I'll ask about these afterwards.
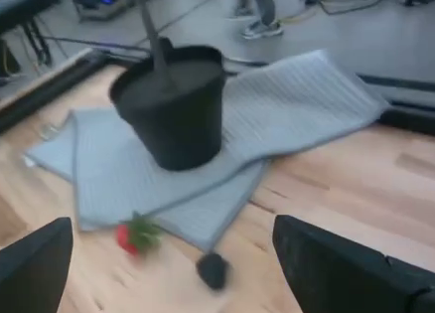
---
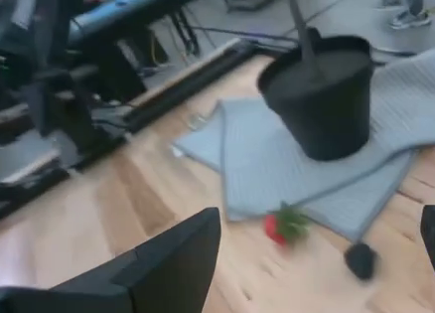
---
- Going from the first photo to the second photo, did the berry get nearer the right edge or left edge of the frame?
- right edge
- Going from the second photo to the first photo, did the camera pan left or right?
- right
